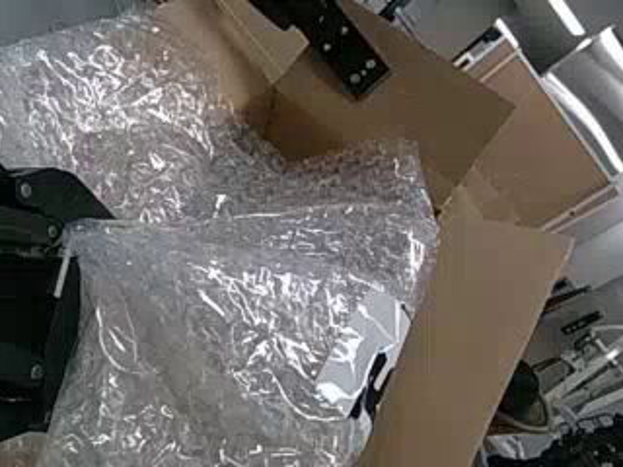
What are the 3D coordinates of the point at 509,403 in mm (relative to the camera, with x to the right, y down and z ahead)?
(780, 675, 1699)

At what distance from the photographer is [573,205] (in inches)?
127.30

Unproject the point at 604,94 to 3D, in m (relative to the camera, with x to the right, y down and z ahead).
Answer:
(2.445, -1.168, 3.605)

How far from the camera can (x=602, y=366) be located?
3042mm

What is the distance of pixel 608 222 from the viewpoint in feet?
13.589

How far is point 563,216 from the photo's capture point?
3313 millimetres

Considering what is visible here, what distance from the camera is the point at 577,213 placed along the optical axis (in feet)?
10.807

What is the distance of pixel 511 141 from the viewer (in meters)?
3.179

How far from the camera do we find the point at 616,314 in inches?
176.10

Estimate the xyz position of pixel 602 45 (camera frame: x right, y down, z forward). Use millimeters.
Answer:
(2378, -1542, 3527)

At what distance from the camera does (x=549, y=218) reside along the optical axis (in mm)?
3294

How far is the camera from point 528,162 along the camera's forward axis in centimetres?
319.8
